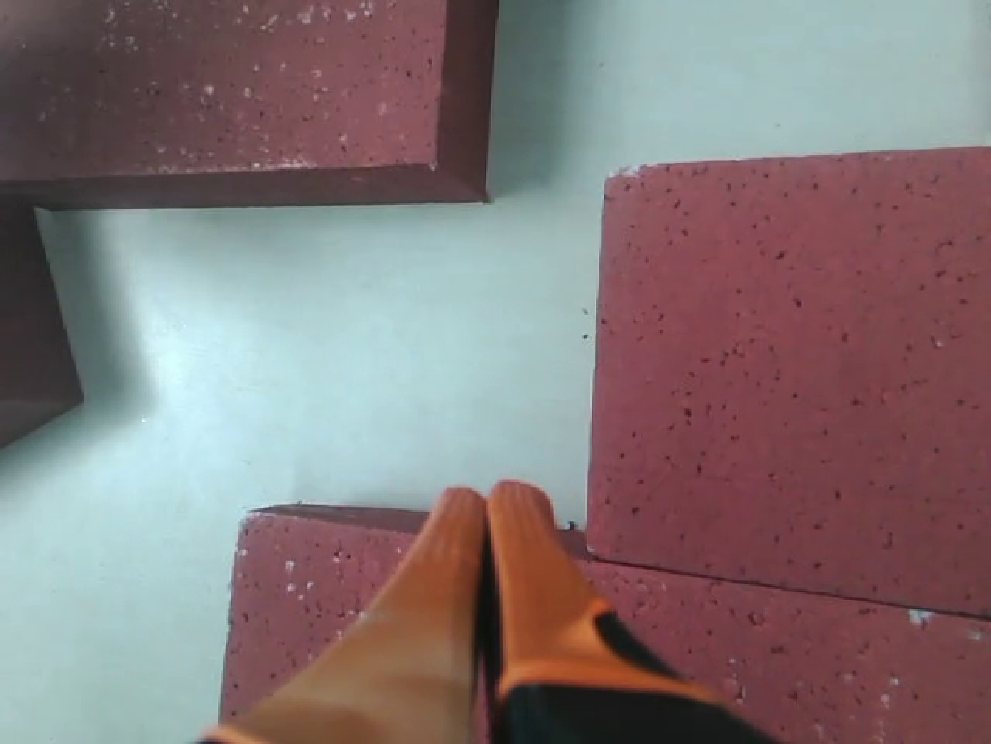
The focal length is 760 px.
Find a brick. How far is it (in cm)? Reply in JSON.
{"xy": [793, 402], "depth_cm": 20.8}
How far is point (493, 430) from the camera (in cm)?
29.3
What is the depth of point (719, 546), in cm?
21.1
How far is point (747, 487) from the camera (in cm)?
21.0
